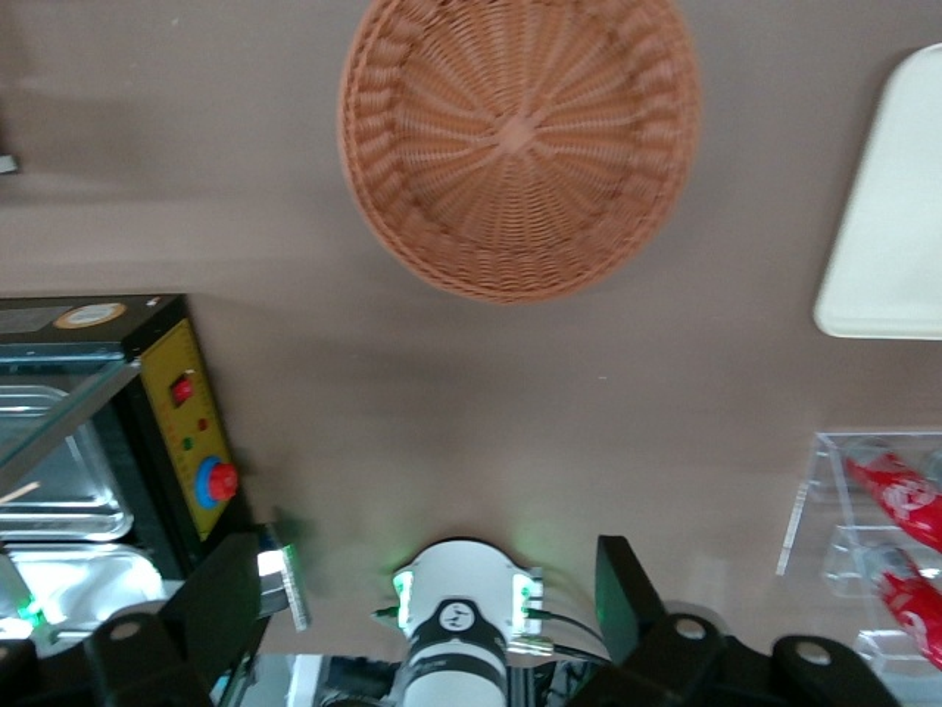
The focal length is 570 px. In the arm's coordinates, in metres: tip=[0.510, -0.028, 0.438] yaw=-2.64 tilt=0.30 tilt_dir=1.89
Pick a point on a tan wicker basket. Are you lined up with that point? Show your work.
Tan wicker basket: pixel (518, 133)
Where the gripper would land: (481, 219)
Gap right in the image ≈ 0.034 m
Gap up in the image ≈ 0.077 m
Image right, in the arm's axes = (cos(yaw), sin(yaw)) = (cos(-2.64), sin(-2.64)) = (-0.877, -0.481)
Image up, in the arm's axes = (-sin(yaw), cos(yaw)) = (0.481, -0.877)
Move = gap right * image right + gap up * image up = 0.034 * (-0.877, -0.481) + 0.077 * (0.481, -0.877) = (0.007, -0.084) m
New position = tip + move = (0.510, -0.028) + (0.007, -0.084) = (0.517, -0.112) m
Distance to move = sqrt(0.007^2 + (-0.084)^2) = 0.084 m
Lined up (within 0.02 m)? 0.084 >= 0.02, so no
